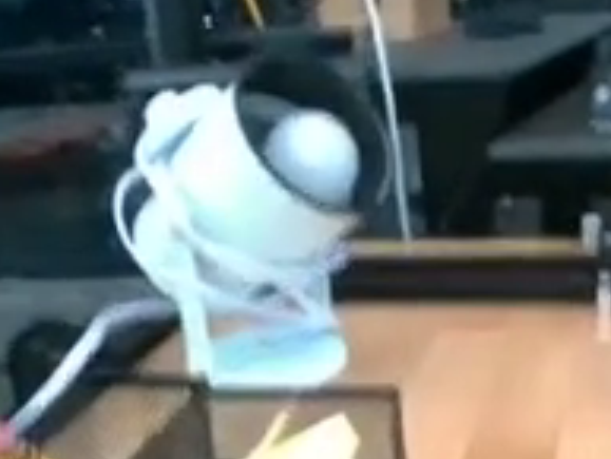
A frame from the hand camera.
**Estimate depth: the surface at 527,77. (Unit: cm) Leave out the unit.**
112.9

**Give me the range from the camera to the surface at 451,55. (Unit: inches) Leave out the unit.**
46.9

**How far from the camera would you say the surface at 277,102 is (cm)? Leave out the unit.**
63.6

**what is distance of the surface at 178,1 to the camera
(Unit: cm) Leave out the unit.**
125.9

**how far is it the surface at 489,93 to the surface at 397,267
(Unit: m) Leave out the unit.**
0.329

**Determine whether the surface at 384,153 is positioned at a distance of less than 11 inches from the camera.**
No

